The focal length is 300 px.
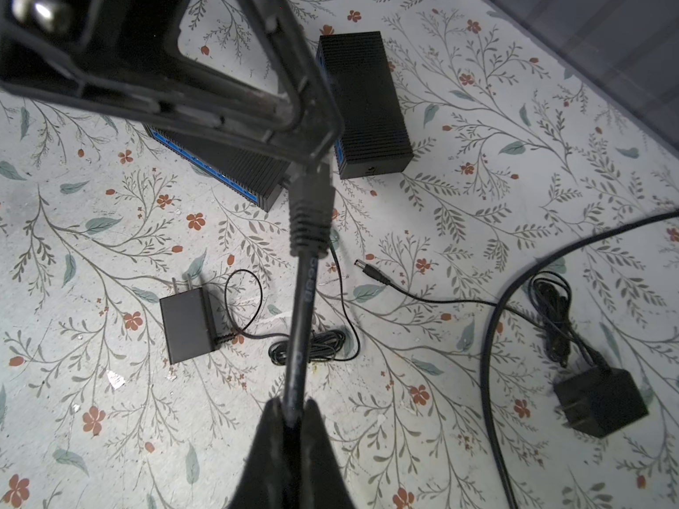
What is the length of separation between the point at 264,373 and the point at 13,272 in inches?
9.03

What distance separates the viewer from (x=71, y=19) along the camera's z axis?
5.2 cm

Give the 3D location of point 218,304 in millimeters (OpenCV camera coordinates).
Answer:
(-107, 41, 247)

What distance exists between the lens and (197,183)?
266 mm

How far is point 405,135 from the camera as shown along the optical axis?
11.61 inches

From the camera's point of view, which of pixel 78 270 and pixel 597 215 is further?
pixel 597 215

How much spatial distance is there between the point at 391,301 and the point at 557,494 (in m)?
0.19

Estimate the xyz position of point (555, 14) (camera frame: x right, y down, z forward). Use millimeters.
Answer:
(259, -275, 403)

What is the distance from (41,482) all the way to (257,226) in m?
0.24

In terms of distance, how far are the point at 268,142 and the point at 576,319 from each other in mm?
347

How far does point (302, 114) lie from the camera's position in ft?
0.26

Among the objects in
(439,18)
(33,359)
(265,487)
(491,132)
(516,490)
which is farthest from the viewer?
(439,18)

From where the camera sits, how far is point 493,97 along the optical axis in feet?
1.19

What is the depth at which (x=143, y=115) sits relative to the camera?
0.07 meters

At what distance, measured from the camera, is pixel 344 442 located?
0.811ft

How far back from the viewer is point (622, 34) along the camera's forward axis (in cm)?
38.3

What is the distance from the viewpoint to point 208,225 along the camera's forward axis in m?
0.26

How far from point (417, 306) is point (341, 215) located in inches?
4.16

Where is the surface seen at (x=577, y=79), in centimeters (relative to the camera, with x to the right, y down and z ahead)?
(27.5, -19.4, 39.5)

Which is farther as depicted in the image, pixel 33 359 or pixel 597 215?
pixel 597 215

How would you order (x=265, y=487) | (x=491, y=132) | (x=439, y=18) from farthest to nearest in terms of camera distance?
(x=439, y=18) > (x=491, y=132) > (x=265, y=487)

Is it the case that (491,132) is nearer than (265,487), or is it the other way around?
(265,487)

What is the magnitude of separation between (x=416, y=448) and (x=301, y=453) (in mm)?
225
